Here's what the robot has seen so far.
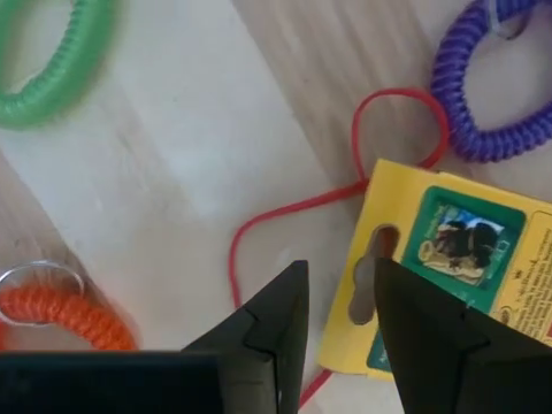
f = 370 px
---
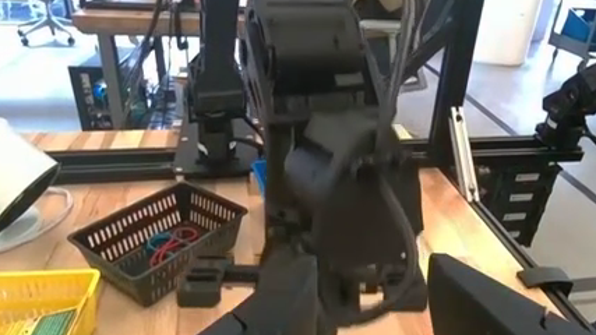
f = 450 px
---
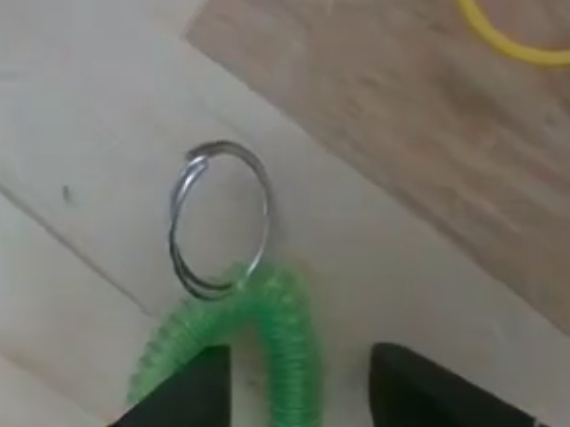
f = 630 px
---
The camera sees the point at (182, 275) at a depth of 103 mm.
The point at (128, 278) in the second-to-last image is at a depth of 432 mm.
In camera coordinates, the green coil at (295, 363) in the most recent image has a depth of 101 mm.
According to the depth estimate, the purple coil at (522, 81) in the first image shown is 112 mm from the camera.
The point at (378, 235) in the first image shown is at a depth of 114 mm.
